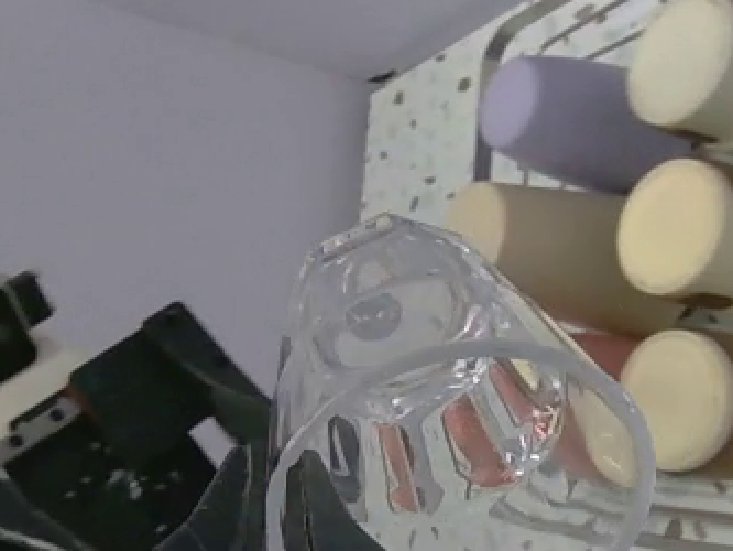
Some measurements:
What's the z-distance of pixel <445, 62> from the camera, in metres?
Approx. 0.839 m

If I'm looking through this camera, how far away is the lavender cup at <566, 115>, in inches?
Approx. 19.6 in

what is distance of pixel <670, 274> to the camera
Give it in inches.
Approx. 16.3 in

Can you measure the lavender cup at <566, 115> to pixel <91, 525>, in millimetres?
Approx. 331 mm

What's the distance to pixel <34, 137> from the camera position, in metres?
Approx. 0.816 m

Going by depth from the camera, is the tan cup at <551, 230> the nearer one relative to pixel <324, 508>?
No

